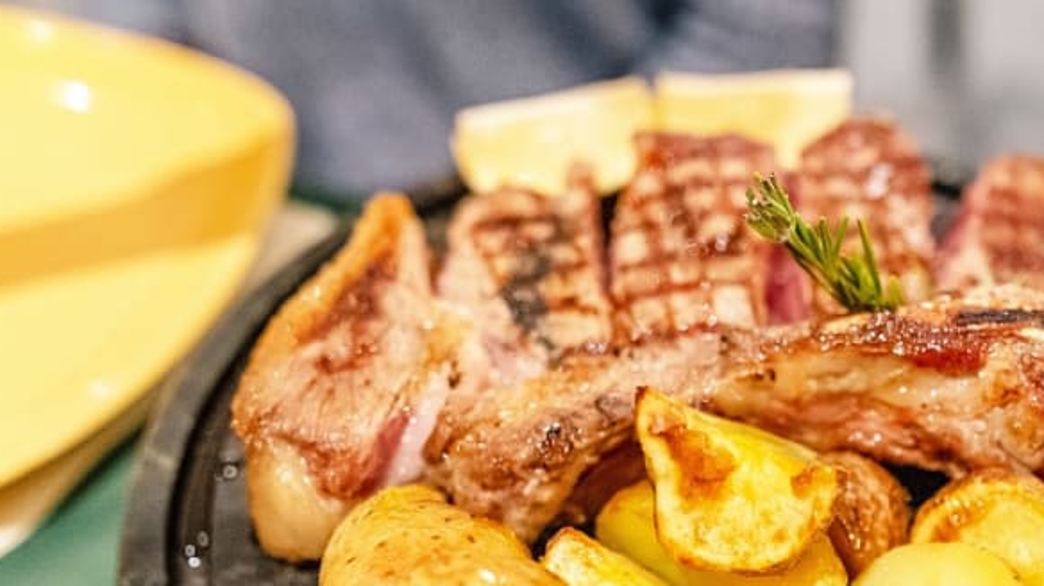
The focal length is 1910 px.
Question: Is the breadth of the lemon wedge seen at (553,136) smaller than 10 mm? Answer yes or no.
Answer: no

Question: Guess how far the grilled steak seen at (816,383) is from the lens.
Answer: 378 mm

